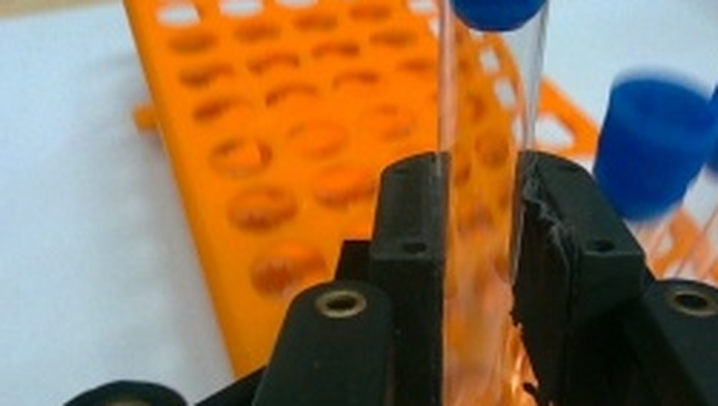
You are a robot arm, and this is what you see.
Q1. Tell me the distance from the viewpoint to the point at [41, 41]. Answer in a sentence.
A1. The depth is 12.5 in.

Q2. Let me know the depth of the point at [158, 84]. Tell me briefly.
A2. Around 8.2 in.

Q3. which is nearer, the point at [4, 167] or the point at [112, 324]
Tell me briefly.
A3. The point at [112, 324], it seems.

Q4. Find the distance between the point at [656, 95] and the camera. Tell me briefly.
A4. 3.4 in from the camera.

Q5. Can you tell me which is farther away, the point at [430, 241] or the point at [419, 78]? Tell me briefly.
A5. The point at [419, 78], I'd say.

Q6. Can you measure the point at [4, 167] to the point at [158, 84]? Tell me briefly.
A6. Looks like 3.4 in.

